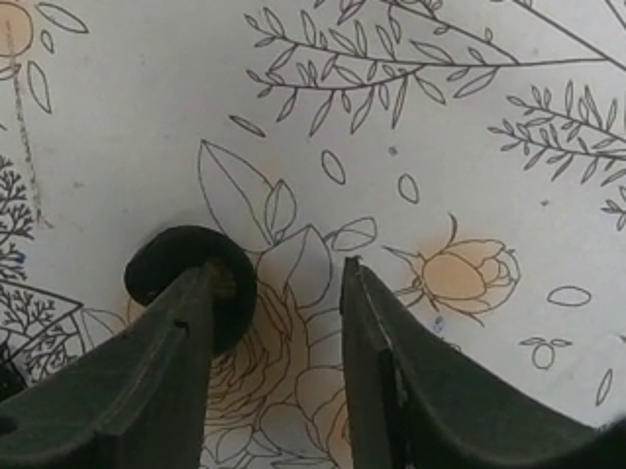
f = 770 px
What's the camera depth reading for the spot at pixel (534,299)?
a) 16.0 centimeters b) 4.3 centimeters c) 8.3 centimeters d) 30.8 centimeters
a

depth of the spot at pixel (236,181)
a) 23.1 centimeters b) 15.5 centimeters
b

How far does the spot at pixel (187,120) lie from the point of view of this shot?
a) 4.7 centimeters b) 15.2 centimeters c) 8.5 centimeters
b

